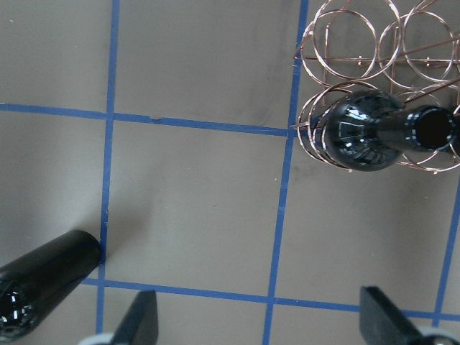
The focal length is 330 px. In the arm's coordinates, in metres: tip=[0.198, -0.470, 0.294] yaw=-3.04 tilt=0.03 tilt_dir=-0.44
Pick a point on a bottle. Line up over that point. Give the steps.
Bottle: at (36, 282)
Spot straight below the gripper: (247, 198)
Gap right in the image ≈ -0.215 m
Gap up in the image ≈ -0.061 m
Image right, in the arm's axes = (cos(yaw), sin(yaw)) = (cos(-3.04), sin(-3.04)) = (-0.995, -0.101)
Image up, in the arm's axes = (-sin(yaw), cos(yaw)) = (0.101, -0.995)
Move = gap right * image right + gap up * image up = -0.215 * (-0.995, -0.101) + (-0.061) * (0.101, -0.995) = (0.208, 0.082) m
Target = tip + move = (0.198, -0.470) + (0.208, 0.082) = (0.406, -0.388) m
Length of the move = sqrt(0.208^2 + 0.082^2) = 0.224 m
Already lined up (within 0.02 m)? 0.224 >= 0.02, so no
